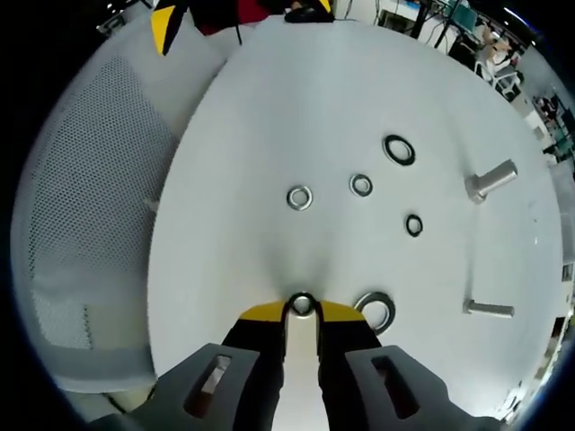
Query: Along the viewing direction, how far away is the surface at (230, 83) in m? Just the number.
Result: 0.173
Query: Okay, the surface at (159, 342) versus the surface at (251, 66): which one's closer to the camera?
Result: surface at (159, 342)
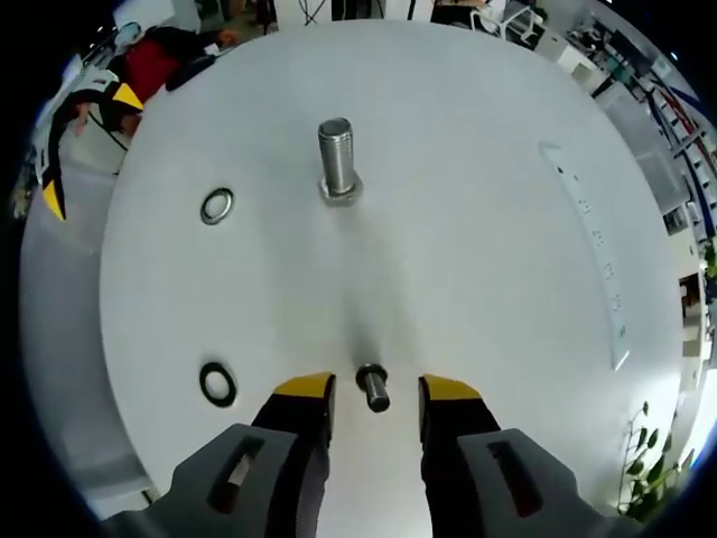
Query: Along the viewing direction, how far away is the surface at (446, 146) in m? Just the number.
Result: 0.189
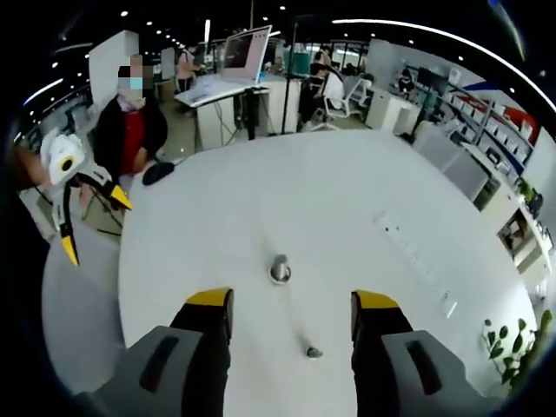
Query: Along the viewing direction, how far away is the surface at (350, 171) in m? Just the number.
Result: 0.502
